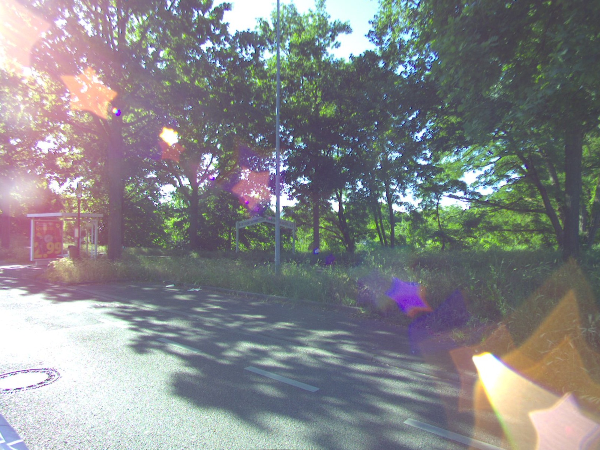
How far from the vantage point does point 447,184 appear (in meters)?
21.6

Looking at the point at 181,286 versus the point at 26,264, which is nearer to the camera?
the point at 181,286

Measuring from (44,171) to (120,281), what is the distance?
15335mm

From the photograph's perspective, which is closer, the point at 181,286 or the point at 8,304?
the point at 8,304

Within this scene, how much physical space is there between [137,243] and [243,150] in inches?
903

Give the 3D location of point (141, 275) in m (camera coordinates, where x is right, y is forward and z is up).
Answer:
(-5.20, 12.00, -1.62)

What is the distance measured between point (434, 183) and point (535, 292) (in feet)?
58.0

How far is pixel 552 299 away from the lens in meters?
5.09

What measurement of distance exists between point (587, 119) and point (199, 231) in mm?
21555

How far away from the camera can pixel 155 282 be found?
37.6 ft

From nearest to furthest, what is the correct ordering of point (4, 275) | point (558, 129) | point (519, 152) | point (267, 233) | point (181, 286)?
point (558, 129) < point (181, 286) < point (4, 275) < point (519, 152) < point (267, 233)

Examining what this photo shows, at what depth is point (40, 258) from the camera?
16891 millimetres

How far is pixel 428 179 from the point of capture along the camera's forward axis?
21.9 m

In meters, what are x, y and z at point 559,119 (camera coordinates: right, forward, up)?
(5.04, 7.56, 2.01)

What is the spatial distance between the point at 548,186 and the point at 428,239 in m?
6.33

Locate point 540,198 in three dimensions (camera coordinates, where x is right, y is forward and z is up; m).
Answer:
(13.68, 22.05, 1.48)

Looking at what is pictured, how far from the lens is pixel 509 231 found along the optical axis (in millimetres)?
24091

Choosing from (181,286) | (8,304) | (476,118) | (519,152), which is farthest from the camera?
(519,152)

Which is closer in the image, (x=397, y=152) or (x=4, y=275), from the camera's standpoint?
(x=4, y=275)

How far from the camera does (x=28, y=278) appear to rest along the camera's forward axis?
13227mm

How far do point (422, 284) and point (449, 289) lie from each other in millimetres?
862

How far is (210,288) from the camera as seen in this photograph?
1016 cm

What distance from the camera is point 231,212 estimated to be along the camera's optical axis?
31.1m
